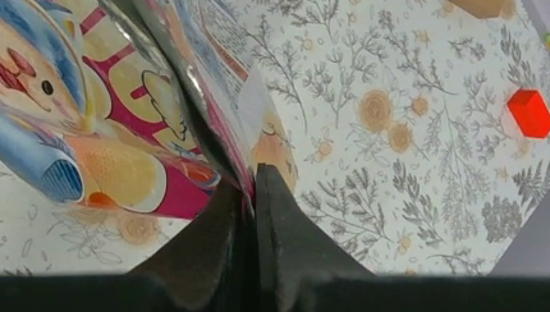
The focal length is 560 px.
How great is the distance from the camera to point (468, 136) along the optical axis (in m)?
0.591

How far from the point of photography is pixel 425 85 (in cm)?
55.3

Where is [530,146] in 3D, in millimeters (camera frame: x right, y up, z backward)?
(291, 12, -641)

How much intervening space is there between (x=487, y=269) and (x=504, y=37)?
255 millimetres

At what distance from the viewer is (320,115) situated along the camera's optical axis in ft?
1.622

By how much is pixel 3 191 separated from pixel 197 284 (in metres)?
0.347

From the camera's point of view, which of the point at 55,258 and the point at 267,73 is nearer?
the point at 55,258

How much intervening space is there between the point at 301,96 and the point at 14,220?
247mm

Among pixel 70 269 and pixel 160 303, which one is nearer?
pixel 160 303

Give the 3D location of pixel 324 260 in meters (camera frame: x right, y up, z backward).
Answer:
(0.007, -0.016, -0.085)

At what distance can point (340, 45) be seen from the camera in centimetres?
49.7

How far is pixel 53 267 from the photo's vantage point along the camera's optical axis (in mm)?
397

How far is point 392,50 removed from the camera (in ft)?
1.729

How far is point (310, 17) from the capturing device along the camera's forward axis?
477 mm

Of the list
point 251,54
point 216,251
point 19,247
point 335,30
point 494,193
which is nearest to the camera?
point 216,251

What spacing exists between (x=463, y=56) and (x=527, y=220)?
0.216 metres

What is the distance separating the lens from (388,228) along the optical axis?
0.550m

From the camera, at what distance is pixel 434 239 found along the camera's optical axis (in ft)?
1.909

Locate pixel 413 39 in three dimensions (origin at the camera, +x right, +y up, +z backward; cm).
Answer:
(13.6, 11.5, -53.9)

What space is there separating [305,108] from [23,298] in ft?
1.502

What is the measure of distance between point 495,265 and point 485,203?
0.248ft

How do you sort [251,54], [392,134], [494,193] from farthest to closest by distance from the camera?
1. [494,193]
2. [392,134]
3. [251,54]

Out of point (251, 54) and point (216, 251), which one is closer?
point (216, 251)
